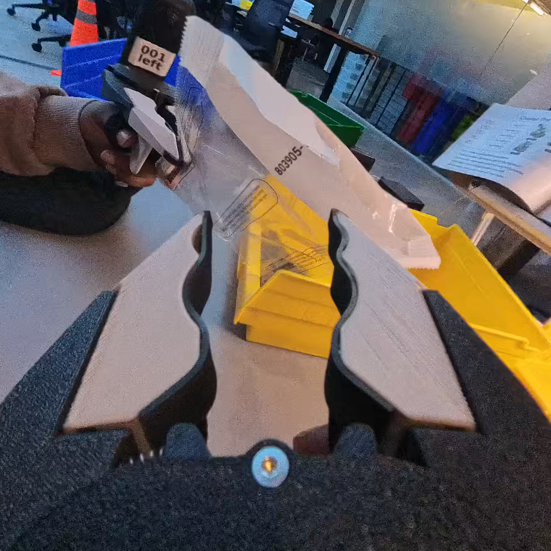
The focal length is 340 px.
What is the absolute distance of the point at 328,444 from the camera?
0.846 feet

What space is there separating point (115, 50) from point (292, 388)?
676 mm

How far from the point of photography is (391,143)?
4.75 metres

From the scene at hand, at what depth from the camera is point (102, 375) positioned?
0.07 metres

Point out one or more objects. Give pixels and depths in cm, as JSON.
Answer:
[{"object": "bag", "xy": [264, 129], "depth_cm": 14.4}]

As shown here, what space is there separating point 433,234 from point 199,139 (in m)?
0.38

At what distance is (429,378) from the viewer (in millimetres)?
71

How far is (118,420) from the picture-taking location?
0.06 m

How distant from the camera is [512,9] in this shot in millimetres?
3507

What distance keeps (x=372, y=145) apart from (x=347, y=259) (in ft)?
15.21

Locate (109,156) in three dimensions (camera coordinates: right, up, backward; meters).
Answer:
(-0.161, 0.118, -0.318)

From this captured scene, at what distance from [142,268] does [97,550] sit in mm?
68

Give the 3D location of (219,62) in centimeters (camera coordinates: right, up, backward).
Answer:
(-2.6, 10.1, -15.0)

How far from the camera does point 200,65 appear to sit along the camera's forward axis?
6.41 inches

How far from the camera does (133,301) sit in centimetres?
8.9
